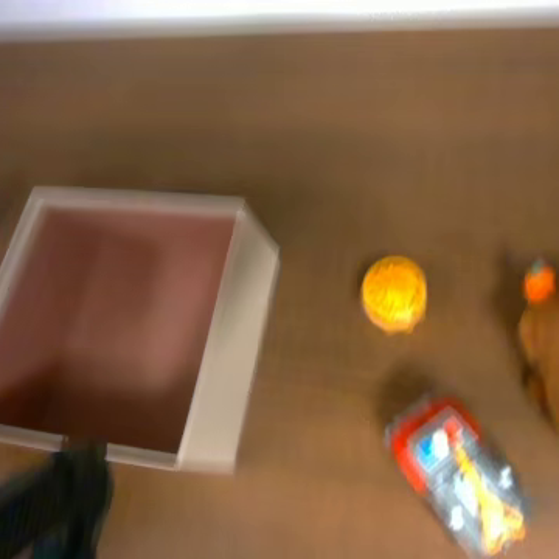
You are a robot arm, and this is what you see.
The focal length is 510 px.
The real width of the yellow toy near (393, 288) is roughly 51 mm.
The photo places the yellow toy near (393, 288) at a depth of 407 mm.
